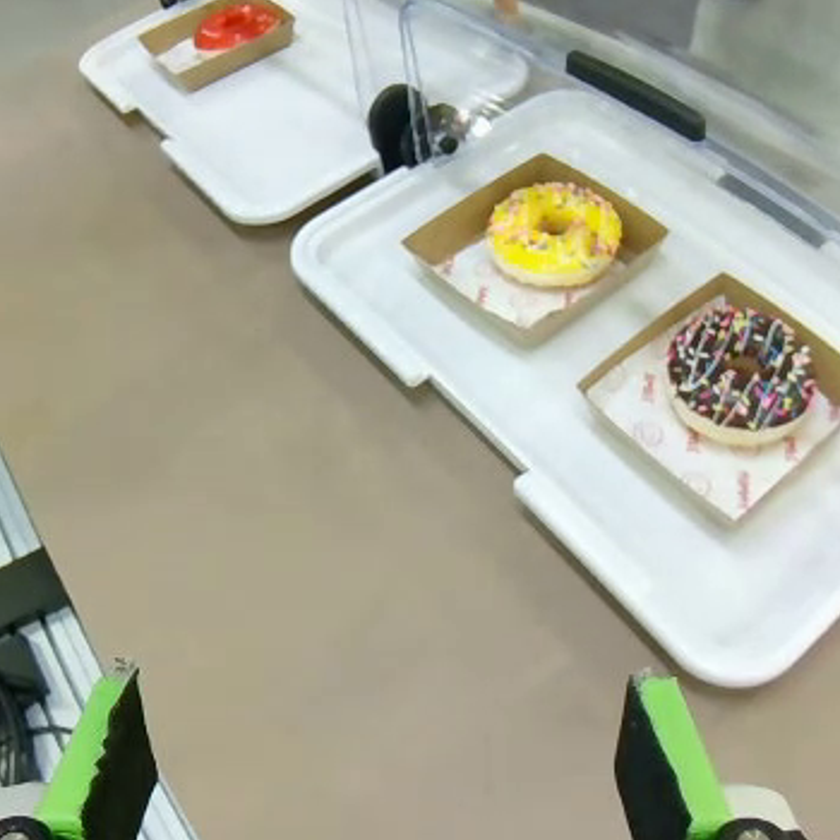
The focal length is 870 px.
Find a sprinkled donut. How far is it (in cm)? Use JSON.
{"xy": [742, 382], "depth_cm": 47.3}
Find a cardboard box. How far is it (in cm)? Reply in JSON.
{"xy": [728, 478], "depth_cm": 47.7}
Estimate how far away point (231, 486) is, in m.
0.561
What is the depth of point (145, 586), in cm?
53.2
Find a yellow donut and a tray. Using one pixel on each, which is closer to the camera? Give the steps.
Yellow donut: at (558, 234), depth: about 59.8 cm
Tray: at (738, 598), depth: about 43.8 cm
Compare the depths: 43.8 < 59.8
Closer to the camera: tray
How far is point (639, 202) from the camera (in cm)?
61.8
